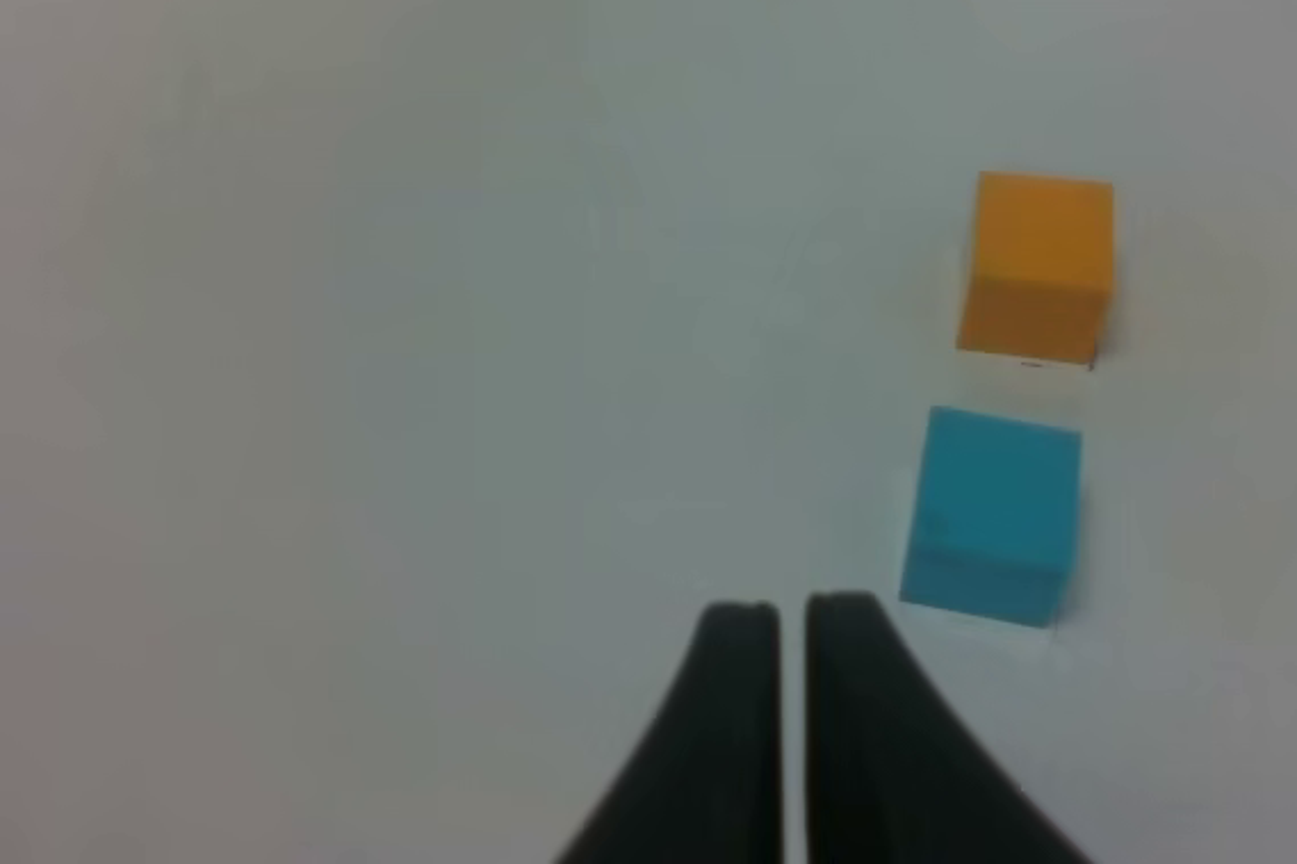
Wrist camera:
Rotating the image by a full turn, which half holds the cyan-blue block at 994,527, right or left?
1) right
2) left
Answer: 1)
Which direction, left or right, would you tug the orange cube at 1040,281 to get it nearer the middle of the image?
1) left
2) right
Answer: 1)
